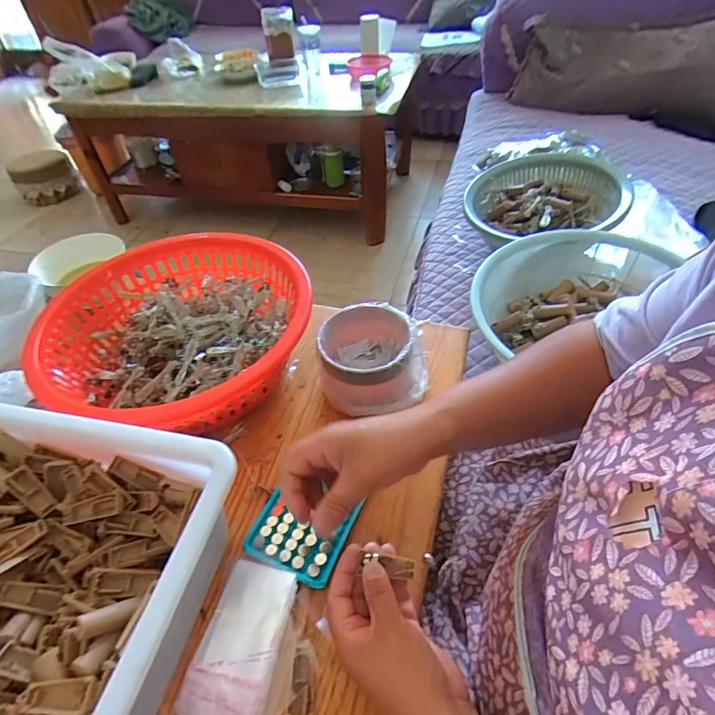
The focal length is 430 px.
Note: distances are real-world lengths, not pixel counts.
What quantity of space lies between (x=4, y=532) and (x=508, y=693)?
431 mm

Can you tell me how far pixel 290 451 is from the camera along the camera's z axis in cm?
35.0

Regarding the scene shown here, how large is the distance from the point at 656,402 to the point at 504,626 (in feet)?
0.703

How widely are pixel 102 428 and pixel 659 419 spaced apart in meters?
0.437

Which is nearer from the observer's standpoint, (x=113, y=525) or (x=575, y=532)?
(x=575, y=532)

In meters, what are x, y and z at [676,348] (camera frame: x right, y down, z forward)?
(0.175, -0.005, 0.237)

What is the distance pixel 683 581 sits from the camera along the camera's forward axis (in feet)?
0.618

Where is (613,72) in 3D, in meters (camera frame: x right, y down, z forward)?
(0.716, -0.796, 1.208)

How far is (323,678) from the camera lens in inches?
14.31

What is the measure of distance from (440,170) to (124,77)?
1385 millimetres

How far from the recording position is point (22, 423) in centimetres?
41.9

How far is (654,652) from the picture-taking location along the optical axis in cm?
18.0

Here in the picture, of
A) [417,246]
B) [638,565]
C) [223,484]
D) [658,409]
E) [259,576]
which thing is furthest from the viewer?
[417,246]

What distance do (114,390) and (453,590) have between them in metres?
0.466

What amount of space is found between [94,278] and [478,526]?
576mm

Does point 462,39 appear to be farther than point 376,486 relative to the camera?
Yes

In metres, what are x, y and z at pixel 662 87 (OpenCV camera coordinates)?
(0.815, -0.722, 1.156)

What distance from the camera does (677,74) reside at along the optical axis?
1.139 m

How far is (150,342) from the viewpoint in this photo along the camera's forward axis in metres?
0.567

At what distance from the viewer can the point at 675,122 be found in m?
1.170

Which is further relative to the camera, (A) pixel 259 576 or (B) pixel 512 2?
(B) pixel 512 2

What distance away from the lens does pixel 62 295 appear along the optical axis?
0.551 m

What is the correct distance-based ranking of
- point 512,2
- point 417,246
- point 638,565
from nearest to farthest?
1. point 638,565
2. point 512,2
3. point 417,246
